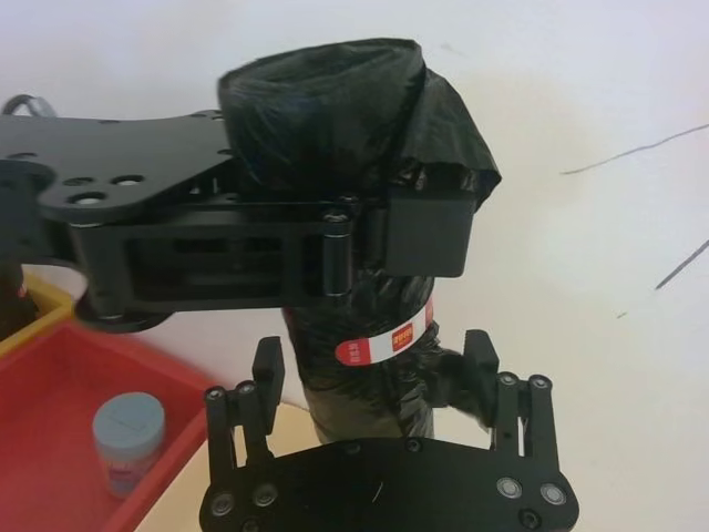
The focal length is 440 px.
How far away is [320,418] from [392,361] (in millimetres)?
39

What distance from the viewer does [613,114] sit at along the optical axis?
0.667ft

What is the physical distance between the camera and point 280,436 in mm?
389

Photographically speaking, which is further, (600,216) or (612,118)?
(600,216)

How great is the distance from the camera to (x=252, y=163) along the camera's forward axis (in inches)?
3.52

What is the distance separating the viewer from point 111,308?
78 mm

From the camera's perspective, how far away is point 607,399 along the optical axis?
0.285m

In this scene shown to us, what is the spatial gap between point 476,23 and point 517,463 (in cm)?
19.2

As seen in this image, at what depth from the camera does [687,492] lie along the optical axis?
0.292 metres

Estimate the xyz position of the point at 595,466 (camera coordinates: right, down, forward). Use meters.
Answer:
(0.173, 0.145, 0.312)

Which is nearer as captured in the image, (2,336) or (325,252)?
(325,252)

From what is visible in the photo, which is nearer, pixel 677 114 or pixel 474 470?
pixel 474 470

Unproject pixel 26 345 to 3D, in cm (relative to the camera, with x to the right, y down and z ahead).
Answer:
(-29.1, 7.0, 37.9)

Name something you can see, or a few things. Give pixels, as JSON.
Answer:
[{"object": "red band", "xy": [382, 337]}]

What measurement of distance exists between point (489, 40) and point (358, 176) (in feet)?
0.523

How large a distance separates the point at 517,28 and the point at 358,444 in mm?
194

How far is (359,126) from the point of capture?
8.7 centimetres

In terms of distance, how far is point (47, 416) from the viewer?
15.54 inches
